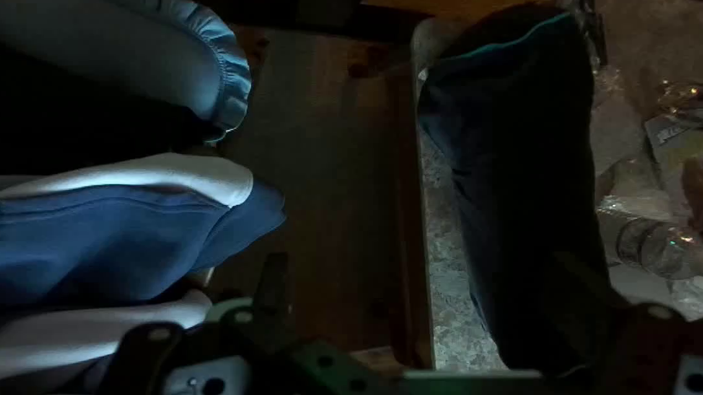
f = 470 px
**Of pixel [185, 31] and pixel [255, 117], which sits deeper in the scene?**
pixel [255, 117]

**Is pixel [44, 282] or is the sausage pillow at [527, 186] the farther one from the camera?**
the sausage pillow at [527, 186]

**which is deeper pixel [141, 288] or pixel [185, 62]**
pixel [185, 62]

